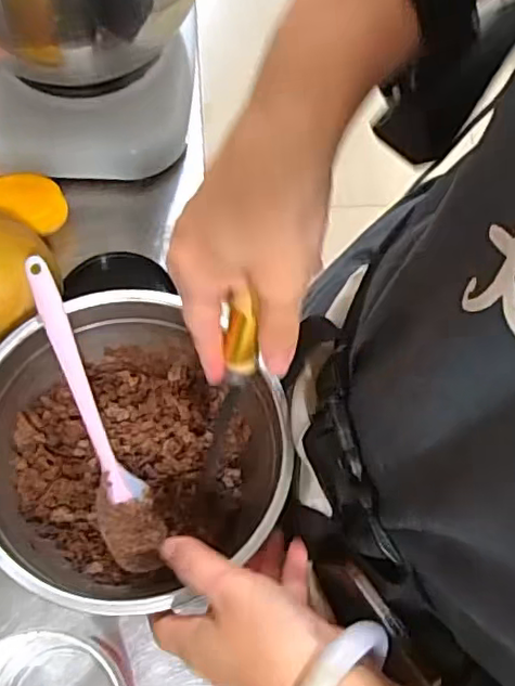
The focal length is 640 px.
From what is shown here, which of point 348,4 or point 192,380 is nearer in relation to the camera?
point 348,4

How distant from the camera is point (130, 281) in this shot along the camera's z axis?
1.710 feet

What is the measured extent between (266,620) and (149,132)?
412 millimetres

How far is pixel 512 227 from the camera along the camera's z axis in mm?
192

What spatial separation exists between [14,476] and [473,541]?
29.6 cm

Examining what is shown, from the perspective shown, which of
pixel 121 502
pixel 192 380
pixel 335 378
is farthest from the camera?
pixel 192 380

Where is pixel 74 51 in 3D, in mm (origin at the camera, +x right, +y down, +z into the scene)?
(-134, -208, 473)

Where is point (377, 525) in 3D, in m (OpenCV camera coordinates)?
(0.057, 0.088, 0.306)

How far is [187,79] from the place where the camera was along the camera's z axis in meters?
0.544

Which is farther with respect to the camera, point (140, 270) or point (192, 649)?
point (140, 270)

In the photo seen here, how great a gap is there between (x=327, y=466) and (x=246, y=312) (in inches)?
3.60

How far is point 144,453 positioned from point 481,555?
0.799 ft

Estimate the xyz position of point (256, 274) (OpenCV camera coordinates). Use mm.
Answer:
(-1, -28, 274)

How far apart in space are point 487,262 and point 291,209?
86 mm

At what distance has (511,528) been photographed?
0.702ft

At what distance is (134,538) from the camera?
380 mm

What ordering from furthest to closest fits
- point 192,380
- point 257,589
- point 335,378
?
1. point 192,380
2. point 335,378
3. point 257,589

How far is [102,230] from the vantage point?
56.1 cm

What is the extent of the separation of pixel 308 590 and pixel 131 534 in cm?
11.4

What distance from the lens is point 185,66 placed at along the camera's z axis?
542 mm

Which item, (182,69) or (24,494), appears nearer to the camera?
(24,494)

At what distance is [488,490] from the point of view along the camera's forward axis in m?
0.222

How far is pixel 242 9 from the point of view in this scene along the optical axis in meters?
1.987
